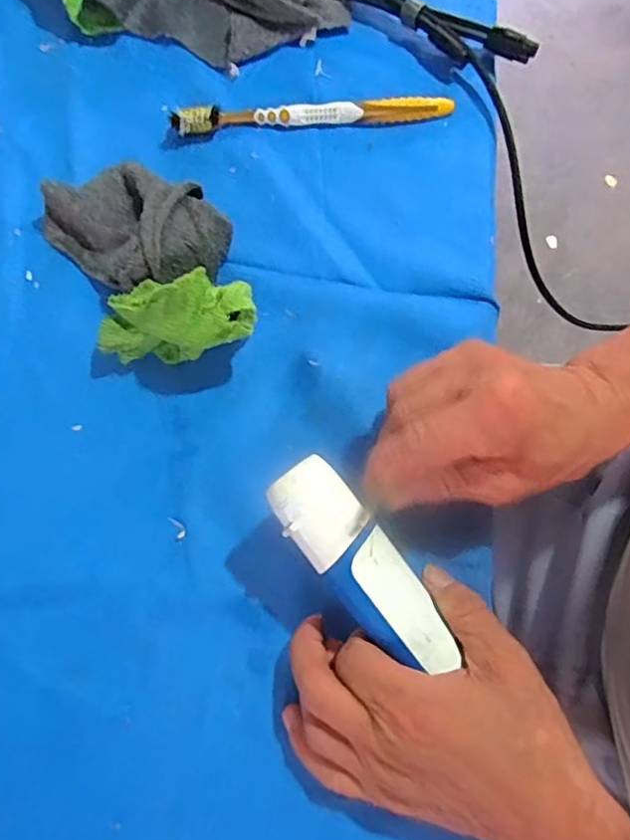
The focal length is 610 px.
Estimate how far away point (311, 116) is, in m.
0.395
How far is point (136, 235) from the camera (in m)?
0.358
